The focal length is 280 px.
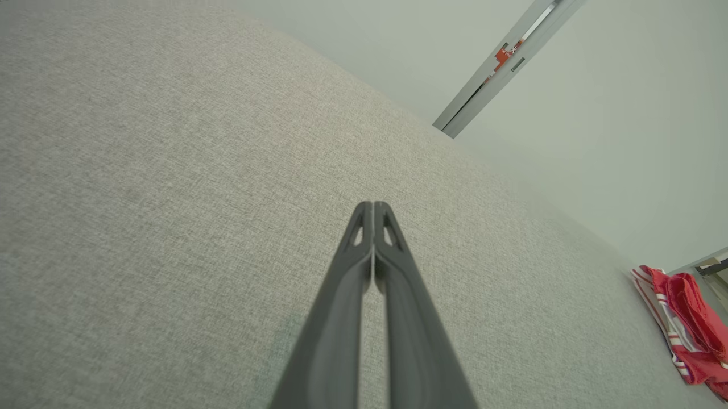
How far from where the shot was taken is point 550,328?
248 millimetres

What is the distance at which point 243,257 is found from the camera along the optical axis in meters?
0.16

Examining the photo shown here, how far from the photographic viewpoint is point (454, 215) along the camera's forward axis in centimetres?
28.0

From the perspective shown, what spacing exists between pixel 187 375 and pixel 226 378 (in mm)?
17

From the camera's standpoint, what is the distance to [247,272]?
15.3 centimetres

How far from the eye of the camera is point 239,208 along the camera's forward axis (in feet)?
0.56

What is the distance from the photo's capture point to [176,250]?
0.14 metres

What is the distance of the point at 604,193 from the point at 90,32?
108.5 cm

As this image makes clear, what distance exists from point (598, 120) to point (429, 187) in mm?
648

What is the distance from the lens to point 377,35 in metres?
0.63

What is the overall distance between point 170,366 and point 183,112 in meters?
0.16

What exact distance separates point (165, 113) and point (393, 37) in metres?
0.57

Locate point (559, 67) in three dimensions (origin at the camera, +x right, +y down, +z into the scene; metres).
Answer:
(0.437, -0.284, 0.604)

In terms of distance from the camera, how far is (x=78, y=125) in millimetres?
155

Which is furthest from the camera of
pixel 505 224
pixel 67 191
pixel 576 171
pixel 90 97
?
pixel 576 171

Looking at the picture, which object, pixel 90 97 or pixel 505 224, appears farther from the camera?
pixel 505 224

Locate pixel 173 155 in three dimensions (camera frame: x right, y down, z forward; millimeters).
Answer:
(-121, -24, 172)

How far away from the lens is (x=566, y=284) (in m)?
0.31

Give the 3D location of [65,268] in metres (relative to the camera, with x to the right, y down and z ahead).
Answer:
(-0.134, 0.033, 0.116)

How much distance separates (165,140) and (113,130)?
0.092 feet

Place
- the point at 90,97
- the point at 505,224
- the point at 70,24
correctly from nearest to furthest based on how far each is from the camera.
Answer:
1. the point at 90,97
2. the point at 70,24
3. the point at 505,224

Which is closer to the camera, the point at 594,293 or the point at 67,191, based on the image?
the point at 67,191

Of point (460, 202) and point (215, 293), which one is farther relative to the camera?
point (460, 202)
